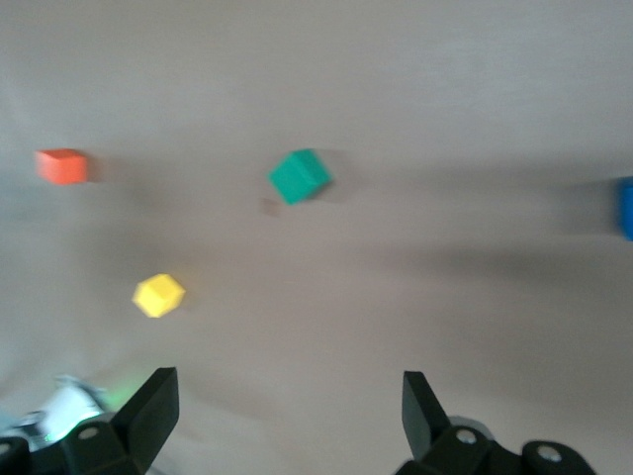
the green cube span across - 2.7 inches
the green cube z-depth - 18.0 inches
